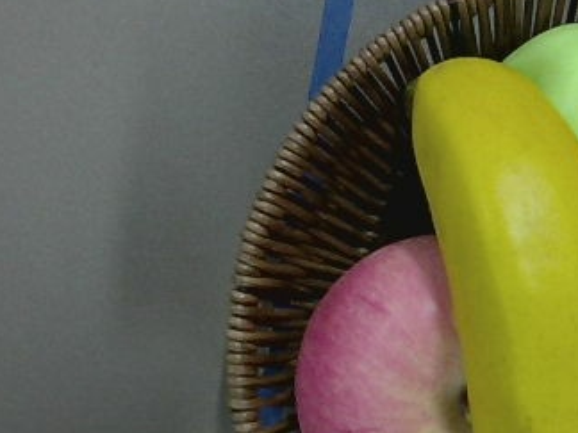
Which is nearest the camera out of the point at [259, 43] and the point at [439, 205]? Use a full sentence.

In this photo, of the point at [259, 43] and the point at [439, 205], the one closer to the camera is the point at [439, 205].

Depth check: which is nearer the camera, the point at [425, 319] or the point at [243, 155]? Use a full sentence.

Between the point at [425, 319] and the point at [243, 155], the lens is nearest to the point at [425, 319].

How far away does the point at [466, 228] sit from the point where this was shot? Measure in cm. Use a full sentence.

Along the camera's viewing axis, the point at [466, 228] is 18.5 cm out.

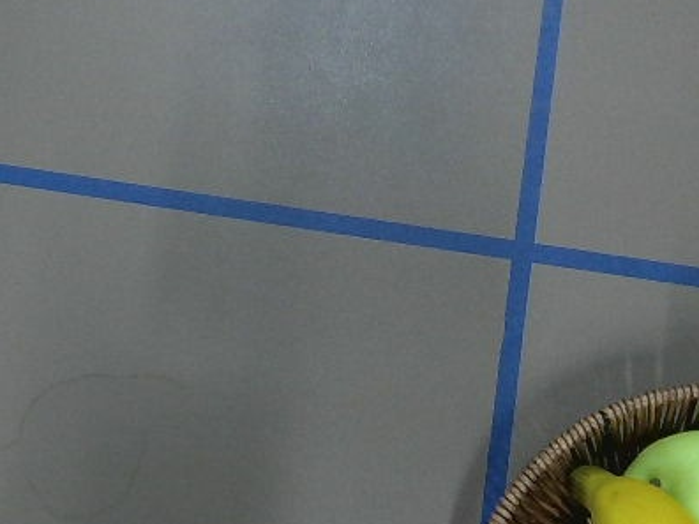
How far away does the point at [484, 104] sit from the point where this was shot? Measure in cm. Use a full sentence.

Along the camera's viewing axis, the point at [484, 104] is 42.8 cm out.

